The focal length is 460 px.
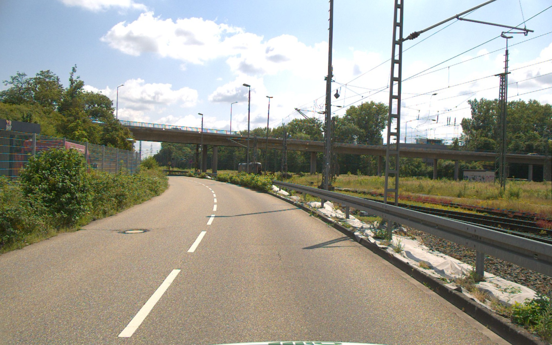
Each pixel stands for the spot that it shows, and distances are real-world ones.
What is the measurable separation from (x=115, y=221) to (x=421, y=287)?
33.7 ft

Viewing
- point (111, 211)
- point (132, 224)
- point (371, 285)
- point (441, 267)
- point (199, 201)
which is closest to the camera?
point (371, 285)

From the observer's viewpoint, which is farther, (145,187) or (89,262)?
(145,187)

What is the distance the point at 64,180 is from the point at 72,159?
55 centimetres

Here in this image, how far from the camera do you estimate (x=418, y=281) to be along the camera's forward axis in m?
6.57

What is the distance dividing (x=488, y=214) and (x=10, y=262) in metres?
18.2

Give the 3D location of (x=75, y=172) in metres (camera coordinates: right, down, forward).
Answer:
(-5.11, 0.07, 11.58)

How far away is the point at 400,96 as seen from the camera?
1328 centimetres

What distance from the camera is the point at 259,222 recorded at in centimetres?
1367

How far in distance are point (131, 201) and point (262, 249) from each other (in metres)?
12.0

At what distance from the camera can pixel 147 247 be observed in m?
9.23

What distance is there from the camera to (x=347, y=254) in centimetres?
846

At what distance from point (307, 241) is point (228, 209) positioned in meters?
8.37

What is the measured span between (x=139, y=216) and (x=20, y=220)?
20.1 ft

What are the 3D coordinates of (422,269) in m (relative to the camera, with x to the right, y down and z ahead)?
(2.07, 1.39, 6.76)

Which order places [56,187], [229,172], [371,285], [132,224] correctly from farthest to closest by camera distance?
[229,172], [132,224], [56,187], [371,285]

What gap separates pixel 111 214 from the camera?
15234mm

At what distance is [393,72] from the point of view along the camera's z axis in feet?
43.4

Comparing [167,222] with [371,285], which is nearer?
[371,285]

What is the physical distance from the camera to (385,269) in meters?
7.20

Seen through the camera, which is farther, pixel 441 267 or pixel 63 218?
pixel 63 218

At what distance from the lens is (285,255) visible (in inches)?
331

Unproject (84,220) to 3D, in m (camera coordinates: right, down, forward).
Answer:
(-5.34, 1.33, 12.65)
